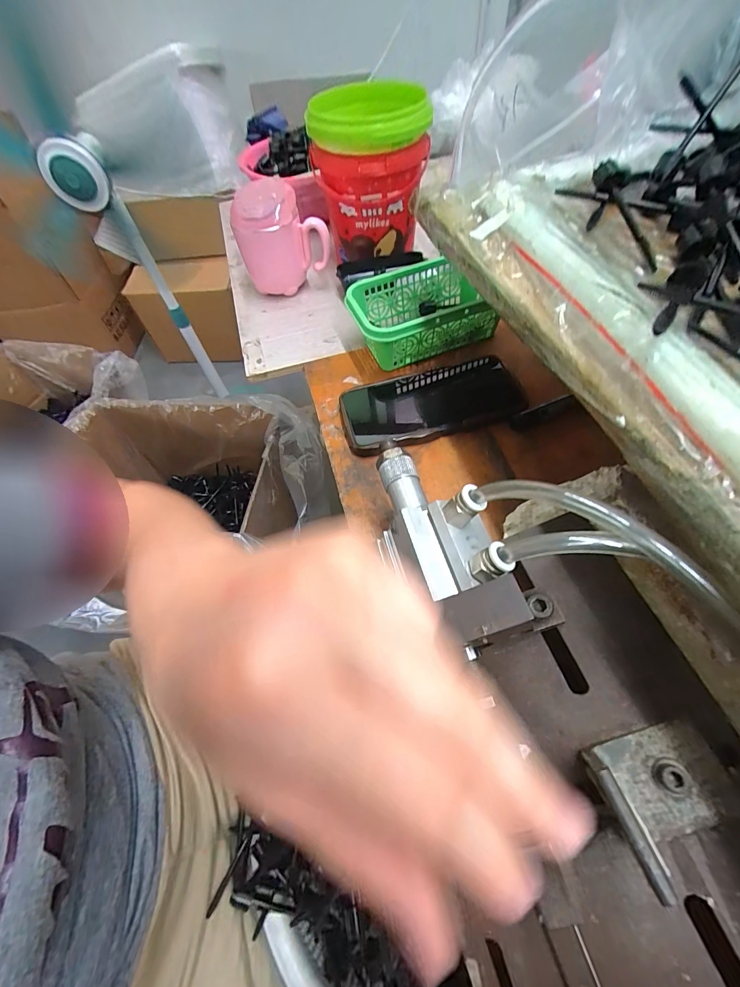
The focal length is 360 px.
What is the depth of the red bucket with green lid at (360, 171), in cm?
44.3
